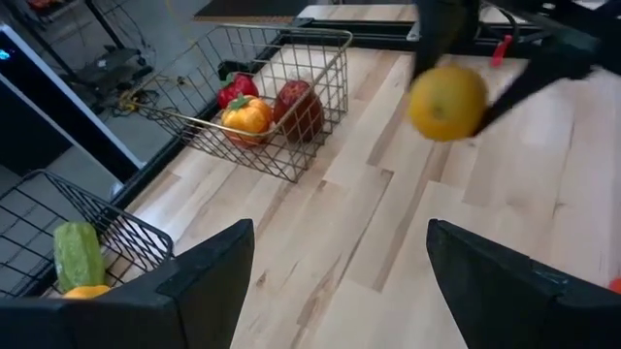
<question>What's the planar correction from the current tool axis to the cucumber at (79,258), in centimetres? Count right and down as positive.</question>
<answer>[-29.9, 16.9]</answer>
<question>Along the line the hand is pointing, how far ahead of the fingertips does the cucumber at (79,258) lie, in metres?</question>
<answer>0.228</answer>
